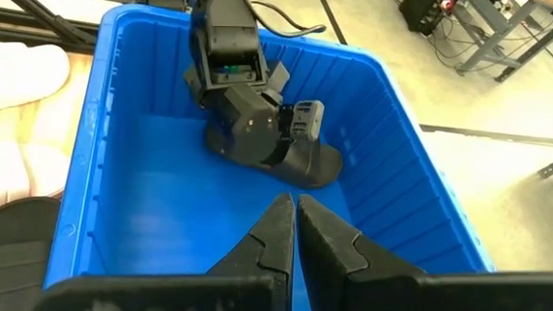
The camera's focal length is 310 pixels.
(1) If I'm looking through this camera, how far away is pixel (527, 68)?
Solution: 144.0 inches
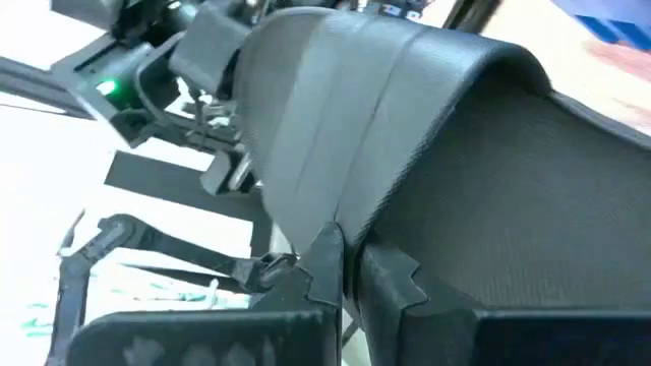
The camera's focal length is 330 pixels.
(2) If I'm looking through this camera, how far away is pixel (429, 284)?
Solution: 2.6 inches
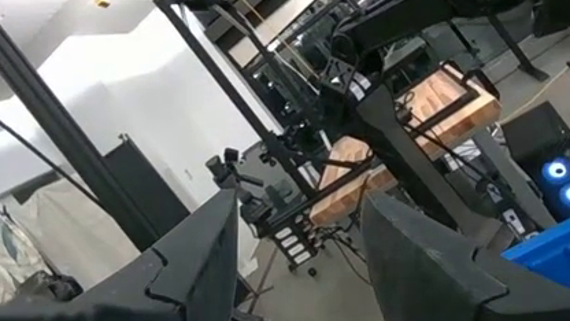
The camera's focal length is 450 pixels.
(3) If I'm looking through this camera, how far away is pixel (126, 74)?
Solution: 154.3 inches
